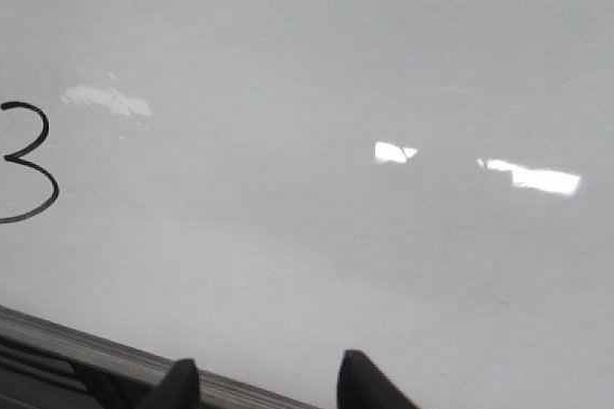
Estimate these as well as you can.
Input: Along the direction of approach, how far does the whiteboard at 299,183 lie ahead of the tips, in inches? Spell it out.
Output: Six inches.
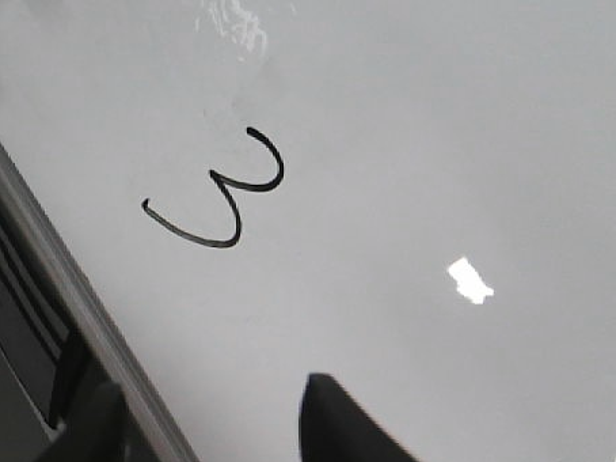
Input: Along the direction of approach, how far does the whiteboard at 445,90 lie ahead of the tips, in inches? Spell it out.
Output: Eight inches.
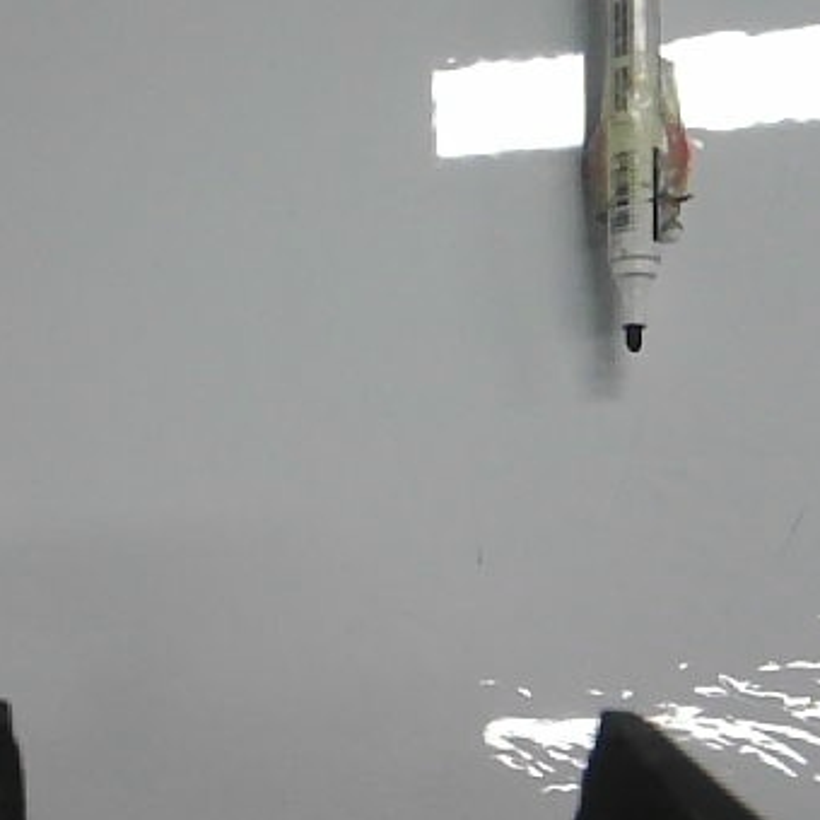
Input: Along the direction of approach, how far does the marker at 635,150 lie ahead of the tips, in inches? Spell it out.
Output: Ten inches.
